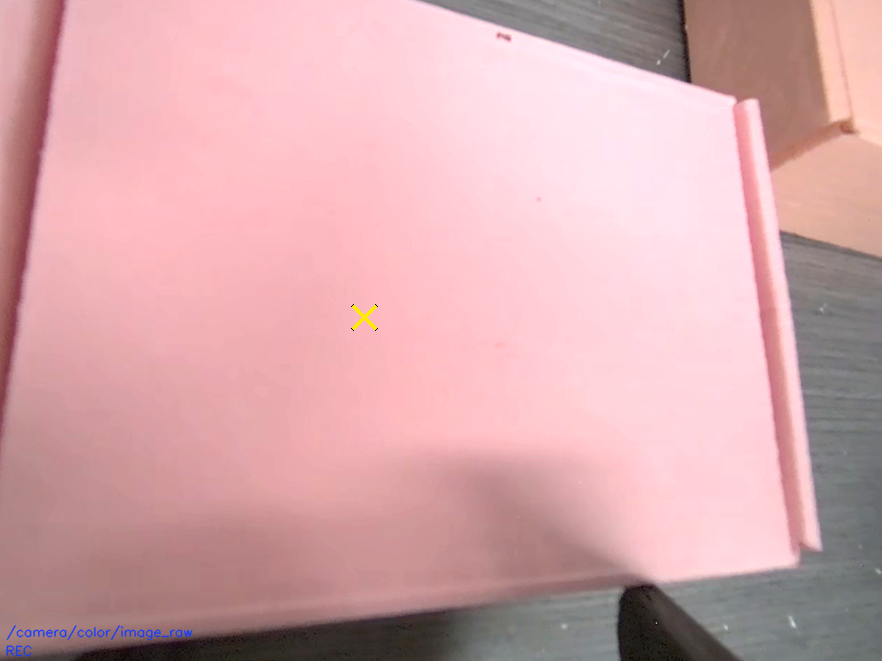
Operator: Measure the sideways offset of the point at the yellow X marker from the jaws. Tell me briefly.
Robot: About 0.5 centimetres left, I think.
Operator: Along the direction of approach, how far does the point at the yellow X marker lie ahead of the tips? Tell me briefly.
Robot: 1.5 centimetres along the approach axis.
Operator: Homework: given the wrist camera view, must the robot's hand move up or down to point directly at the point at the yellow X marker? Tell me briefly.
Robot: Up.
